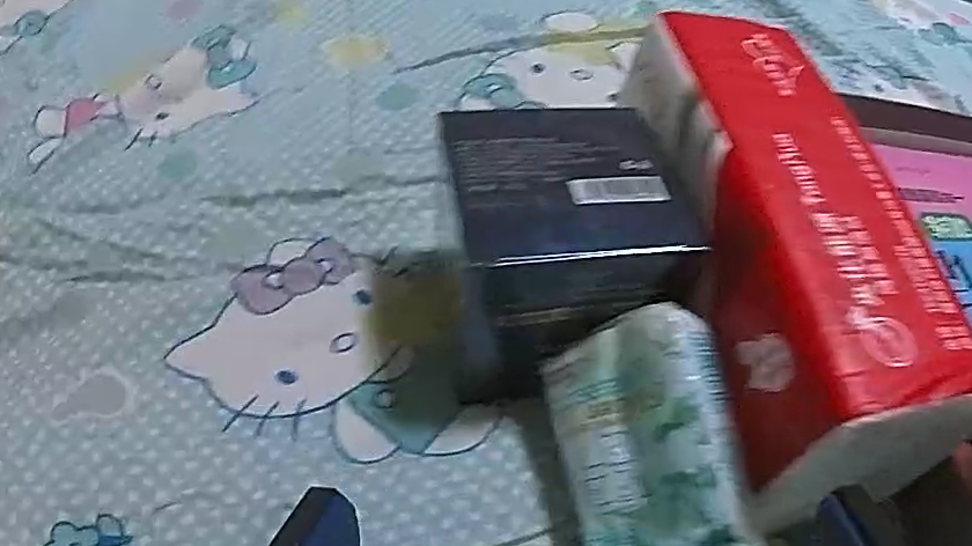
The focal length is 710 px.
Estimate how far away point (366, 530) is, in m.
0.20
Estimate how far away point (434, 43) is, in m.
0.34
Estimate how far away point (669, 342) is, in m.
0.20
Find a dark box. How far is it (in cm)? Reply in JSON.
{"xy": [564, 233], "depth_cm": 20.7}
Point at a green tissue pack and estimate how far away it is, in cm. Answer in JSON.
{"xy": [650, 441], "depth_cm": 20.0}
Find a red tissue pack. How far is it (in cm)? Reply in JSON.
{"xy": [812, 250], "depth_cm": 19.6}
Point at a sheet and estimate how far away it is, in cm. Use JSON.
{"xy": [20, 146], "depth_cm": 23.3}
